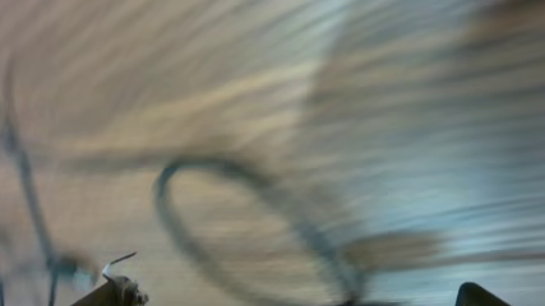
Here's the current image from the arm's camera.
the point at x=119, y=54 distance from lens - 19 cm
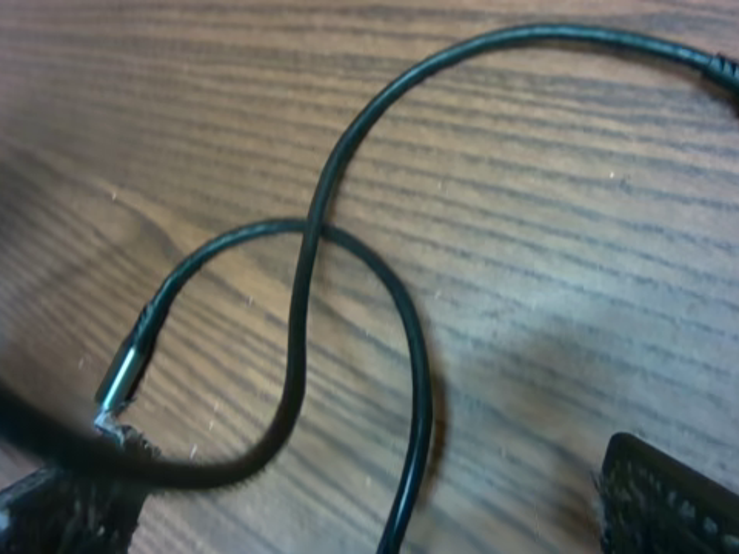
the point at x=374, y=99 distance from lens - 17 cm
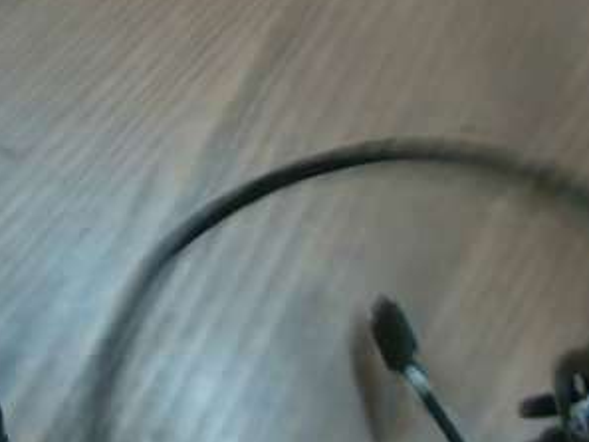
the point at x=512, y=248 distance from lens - 26 cm
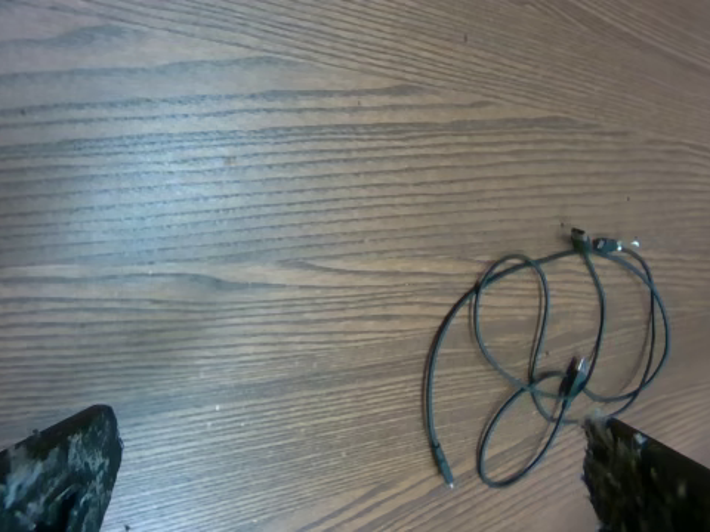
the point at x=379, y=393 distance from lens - 34 cm
